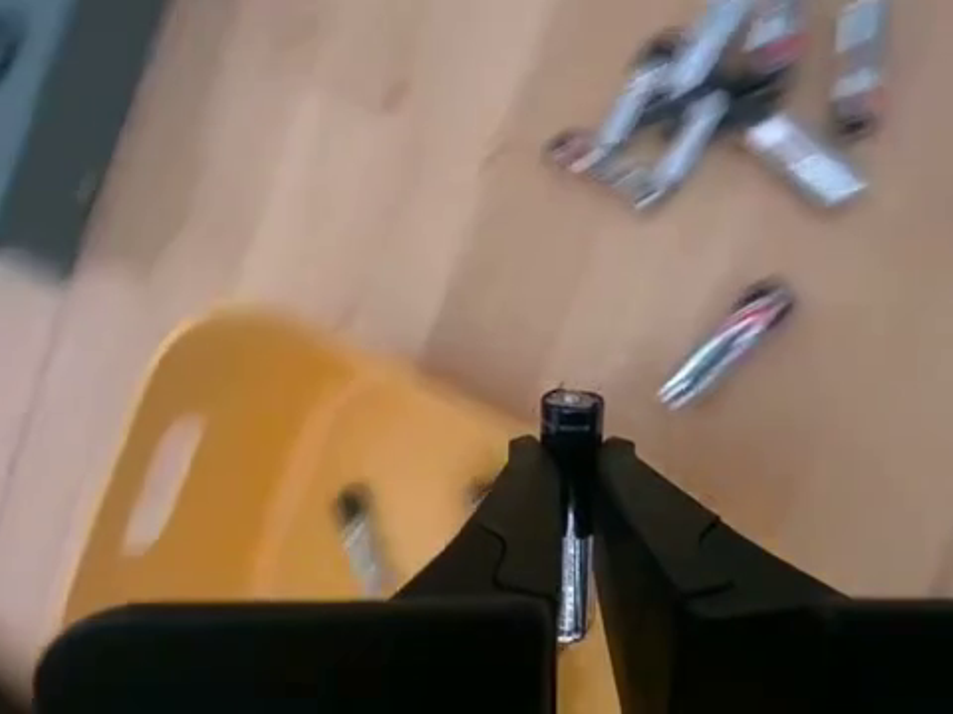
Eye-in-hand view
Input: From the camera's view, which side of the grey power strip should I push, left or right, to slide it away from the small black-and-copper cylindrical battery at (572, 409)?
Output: right
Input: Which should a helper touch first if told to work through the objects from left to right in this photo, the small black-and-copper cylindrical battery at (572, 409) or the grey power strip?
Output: the grey power strip
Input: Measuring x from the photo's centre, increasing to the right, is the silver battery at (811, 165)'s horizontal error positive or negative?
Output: positive
